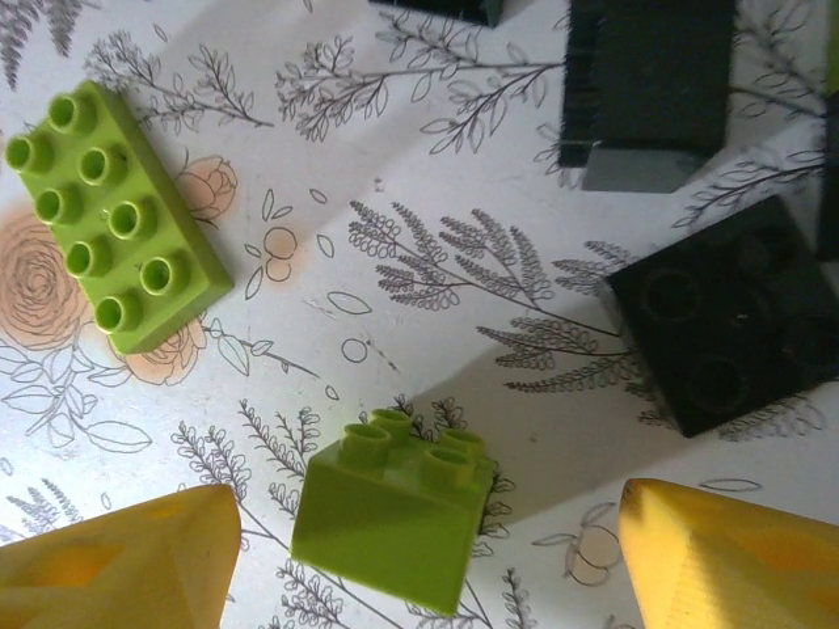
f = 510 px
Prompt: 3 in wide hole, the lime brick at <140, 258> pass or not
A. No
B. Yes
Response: B

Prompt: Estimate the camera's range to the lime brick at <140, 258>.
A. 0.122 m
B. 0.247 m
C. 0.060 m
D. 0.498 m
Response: A

